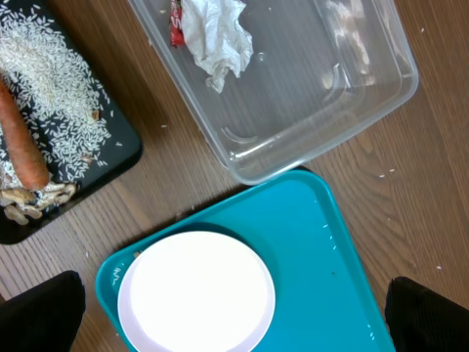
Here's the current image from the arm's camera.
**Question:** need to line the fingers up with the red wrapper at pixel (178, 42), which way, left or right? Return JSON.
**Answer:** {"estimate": "left"}

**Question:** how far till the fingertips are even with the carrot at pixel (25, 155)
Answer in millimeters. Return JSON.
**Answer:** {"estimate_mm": 218}

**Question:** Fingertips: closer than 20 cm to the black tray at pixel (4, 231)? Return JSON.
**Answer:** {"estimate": false}

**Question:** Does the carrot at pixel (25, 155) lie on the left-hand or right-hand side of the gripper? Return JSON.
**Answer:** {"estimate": "left"}

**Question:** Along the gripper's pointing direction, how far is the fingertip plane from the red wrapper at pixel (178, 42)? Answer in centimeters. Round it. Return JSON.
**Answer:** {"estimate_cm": 28}

